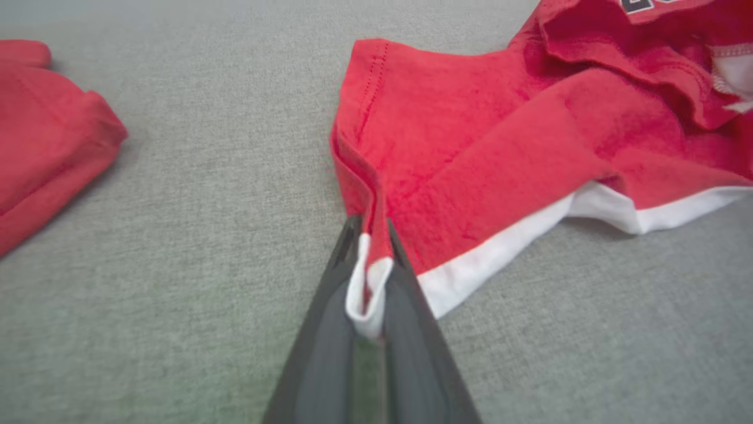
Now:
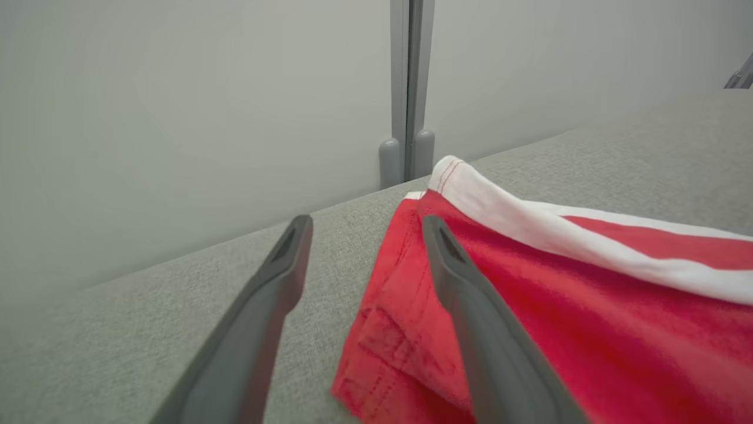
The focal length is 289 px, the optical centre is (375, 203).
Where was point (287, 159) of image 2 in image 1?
out of view
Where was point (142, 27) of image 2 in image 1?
out of view
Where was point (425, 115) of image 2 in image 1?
out of view
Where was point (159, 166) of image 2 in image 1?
out of view
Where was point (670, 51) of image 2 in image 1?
out of view
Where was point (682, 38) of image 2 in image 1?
out of view
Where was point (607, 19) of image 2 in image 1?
out of view
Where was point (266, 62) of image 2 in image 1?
out of view
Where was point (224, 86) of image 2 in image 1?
out of view
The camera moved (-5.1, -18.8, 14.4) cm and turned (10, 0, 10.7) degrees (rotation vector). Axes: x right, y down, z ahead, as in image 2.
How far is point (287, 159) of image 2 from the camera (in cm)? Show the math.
Same point in image 1: out of view, so can't triangulate
Depth by eye ≈ 43.8 cm
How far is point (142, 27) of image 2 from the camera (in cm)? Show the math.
Same point in image 1: out of view, so can't triangulate
Depth by eye ≈ 28.7 cm
